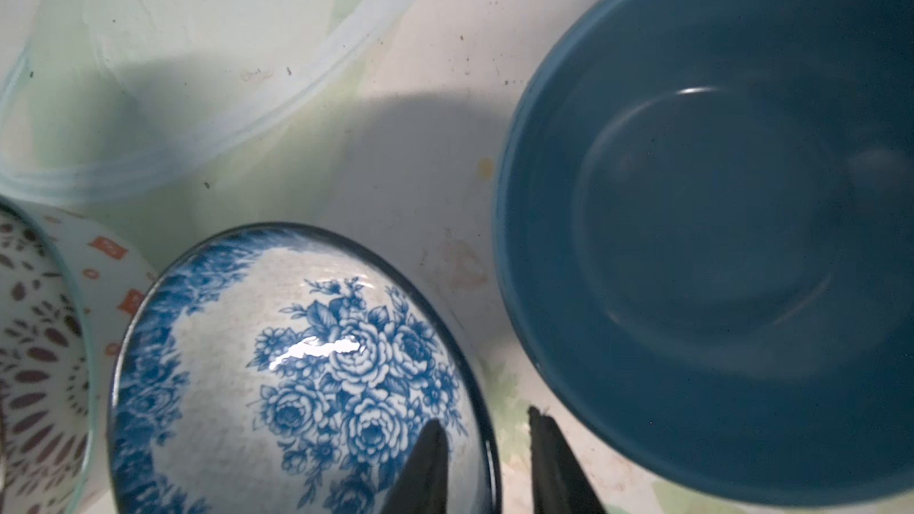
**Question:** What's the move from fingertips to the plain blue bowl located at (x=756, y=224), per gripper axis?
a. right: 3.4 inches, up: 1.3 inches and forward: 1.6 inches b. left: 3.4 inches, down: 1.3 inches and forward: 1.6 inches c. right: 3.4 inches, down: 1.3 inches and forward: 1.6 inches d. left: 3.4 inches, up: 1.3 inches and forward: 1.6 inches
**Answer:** a

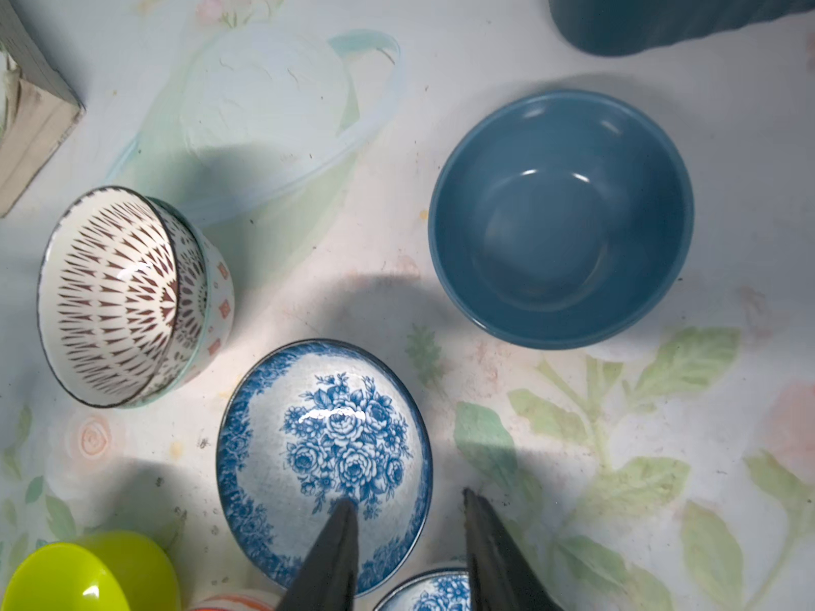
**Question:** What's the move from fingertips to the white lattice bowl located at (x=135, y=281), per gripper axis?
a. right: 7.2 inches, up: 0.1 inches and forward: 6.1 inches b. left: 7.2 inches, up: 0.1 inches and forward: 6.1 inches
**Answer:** b

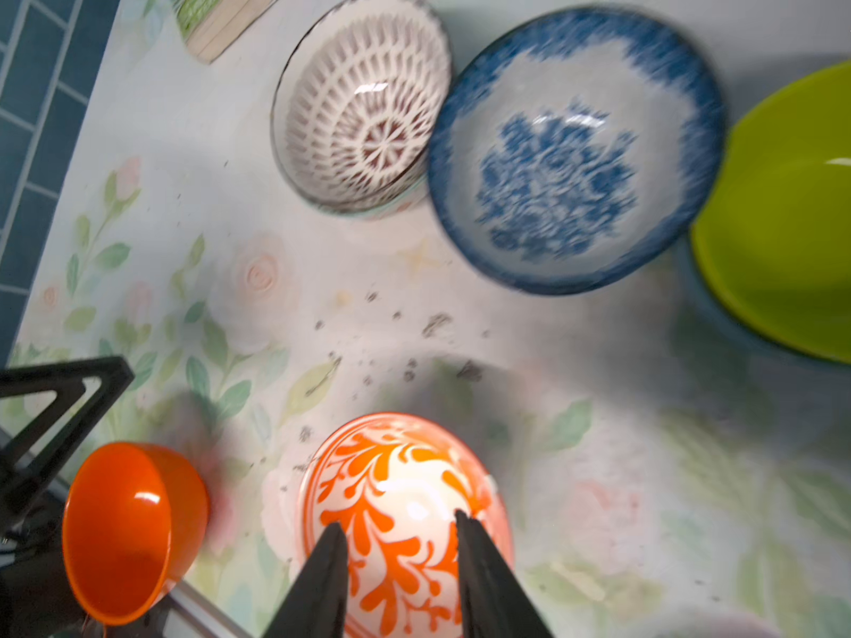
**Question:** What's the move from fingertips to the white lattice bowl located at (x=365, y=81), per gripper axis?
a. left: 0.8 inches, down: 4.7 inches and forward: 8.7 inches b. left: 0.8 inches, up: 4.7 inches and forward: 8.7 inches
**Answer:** b

